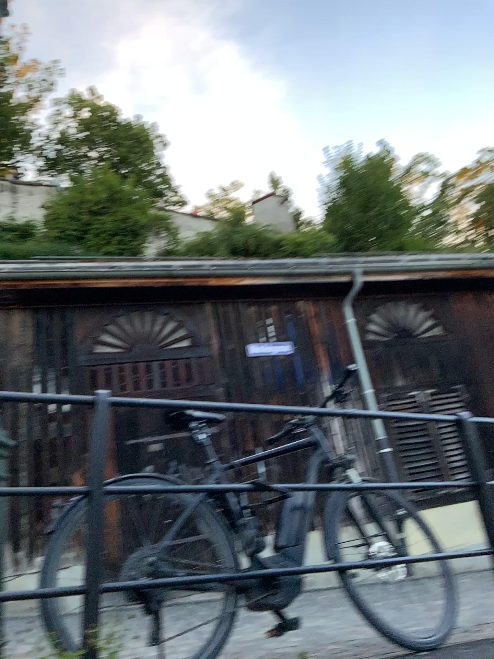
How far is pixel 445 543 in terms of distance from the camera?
102 inches

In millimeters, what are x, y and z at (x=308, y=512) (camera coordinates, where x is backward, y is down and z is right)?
(-2303, 796, 264)

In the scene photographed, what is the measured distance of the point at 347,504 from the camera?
7.62 feet

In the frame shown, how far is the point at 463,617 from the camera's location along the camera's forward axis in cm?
247

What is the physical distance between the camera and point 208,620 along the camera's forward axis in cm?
197

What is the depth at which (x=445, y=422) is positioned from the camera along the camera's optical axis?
281cm

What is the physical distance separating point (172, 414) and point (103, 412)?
1.61 ft

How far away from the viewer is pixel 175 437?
2.43 metres

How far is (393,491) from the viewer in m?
2.38

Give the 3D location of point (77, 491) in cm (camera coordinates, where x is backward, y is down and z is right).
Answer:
(-180, 56, -55)

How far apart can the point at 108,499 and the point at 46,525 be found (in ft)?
0.80

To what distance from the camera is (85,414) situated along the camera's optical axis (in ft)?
6.30

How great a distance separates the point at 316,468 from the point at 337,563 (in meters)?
0.43

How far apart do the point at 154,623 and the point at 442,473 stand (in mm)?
1536

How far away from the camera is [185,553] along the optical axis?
6.62ft

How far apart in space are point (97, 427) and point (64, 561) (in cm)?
44

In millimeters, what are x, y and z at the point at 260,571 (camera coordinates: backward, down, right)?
(-2078, 943, 53)
